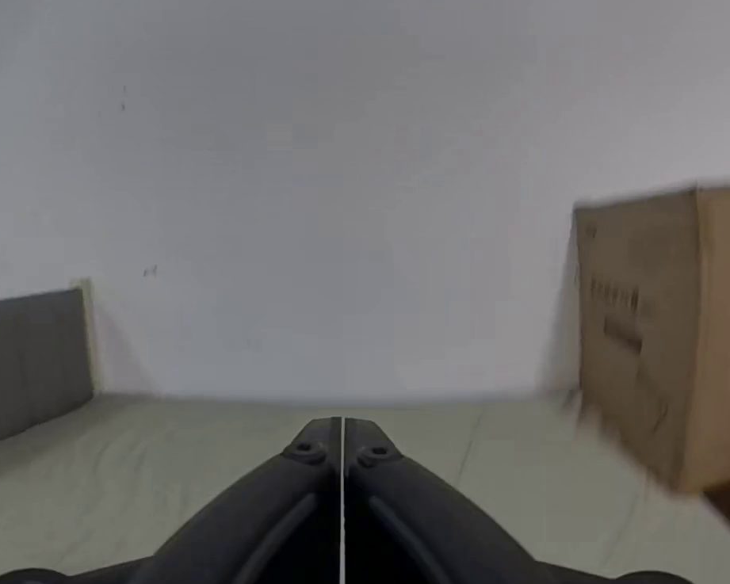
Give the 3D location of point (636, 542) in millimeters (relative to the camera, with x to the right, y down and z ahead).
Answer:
(390, 370, 517)

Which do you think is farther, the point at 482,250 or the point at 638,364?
the point at 482,250

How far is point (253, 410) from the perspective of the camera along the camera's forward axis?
1.21 metres

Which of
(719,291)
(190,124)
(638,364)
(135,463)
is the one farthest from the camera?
(190,124)

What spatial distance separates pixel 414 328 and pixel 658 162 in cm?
85.1

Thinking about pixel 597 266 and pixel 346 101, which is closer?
pixel 597 266

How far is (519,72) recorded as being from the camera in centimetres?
110.1

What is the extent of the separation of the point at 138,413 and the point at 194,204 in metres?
0.64

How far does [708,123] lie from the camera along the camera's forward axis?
1.04 m

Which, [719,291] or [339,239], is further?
[339,239]

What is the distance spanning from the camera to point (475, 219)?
1.18 m

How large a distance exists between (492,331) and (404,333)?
0.794 feet

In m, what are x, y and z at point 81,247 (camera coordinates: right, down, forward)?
(-0.969, -0.131, 1.339)

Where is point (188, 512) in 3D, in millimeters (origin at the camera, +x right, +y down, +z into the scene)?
(-295, 386, 684)

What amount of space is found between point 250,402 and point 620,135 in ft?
4.26

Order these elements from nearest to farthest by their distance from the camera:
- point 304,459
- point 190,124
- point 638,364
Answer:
point 304,459 → point 638,364 → point 190,124

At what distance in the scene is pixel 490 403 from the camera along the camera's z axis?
45.34 inches

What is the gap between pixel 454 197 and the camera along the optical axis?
3.855 feet

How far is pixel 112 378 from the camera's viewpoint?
137.9 cm

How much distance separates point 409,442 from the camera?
37.96 inches

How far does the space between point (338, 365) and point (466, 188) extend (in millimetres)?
604

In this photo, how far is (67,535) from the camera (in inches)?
22.30

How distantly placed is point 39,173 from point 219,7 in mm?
898
